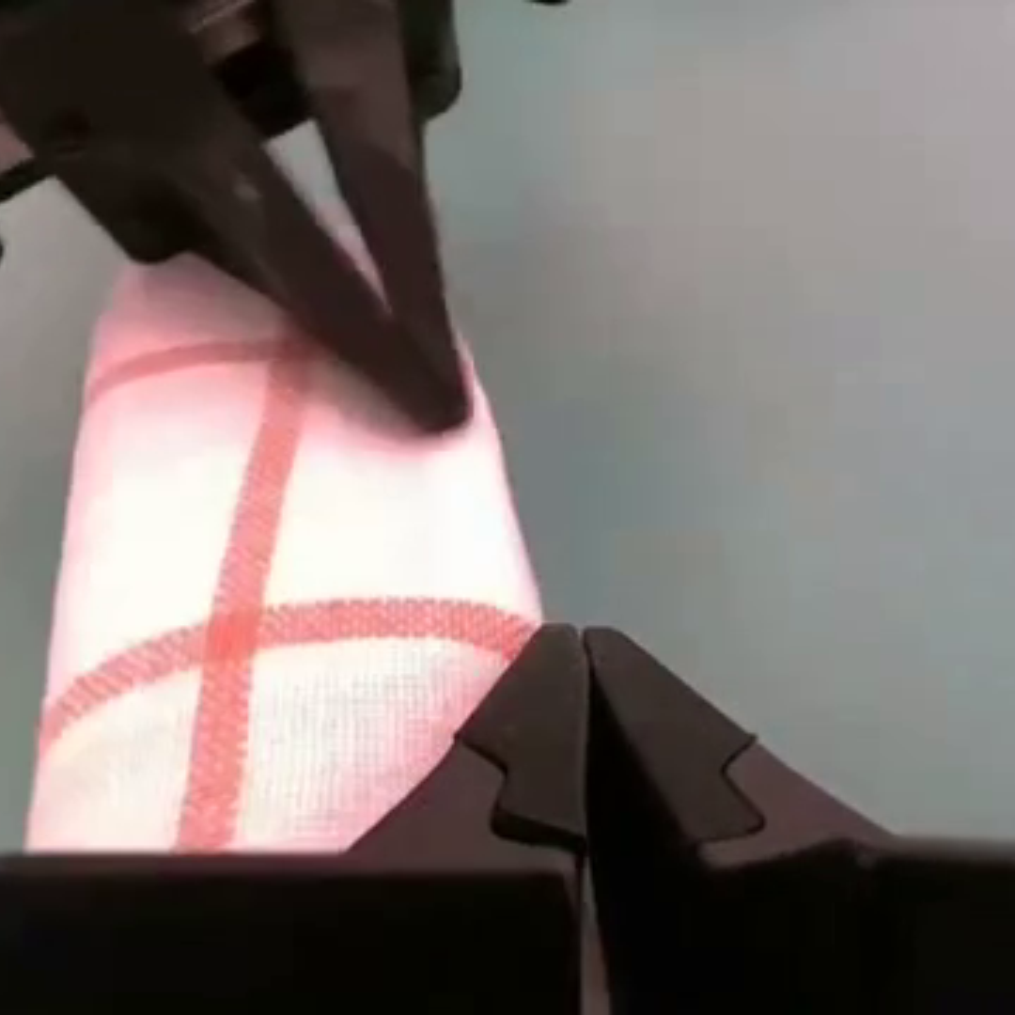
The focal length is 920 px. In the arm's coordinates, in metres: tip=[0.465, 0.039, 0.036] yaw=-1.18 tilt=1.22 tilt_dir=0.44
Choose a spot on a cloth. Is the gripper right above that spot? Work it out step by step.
Cloth: pixel (300, 616)
Where the gripper would land: (592, 852)
Error right in the picture: about -0.035 m
Error up in the picture: about 0.012 m
Picture right, in the arm's axes = (cos(yaw), sin(yaw)) = (cos(-1.18), sin(-1.18)) = (0.381, -0.925)
Picture up, in the arm's axes = (-sin(yaw), cos(yaw)) = (0.925, 0.381)
Move = error right * picture right + error up * picture up = -0.035 * (0.381, -0.925) + 0.012 * (0.925, 0.381) = (-0.002, 0.037) m
Target = tip + move = (0.465, 0.039) + (-0.002, 0.037) = (0.463, 0.076) m
Distance to move = sqrt((-0.002)^2 + 0.037^2) = 0.037 m
Lined up (within 0.02 m)? 0.037 >= 0.02, so no
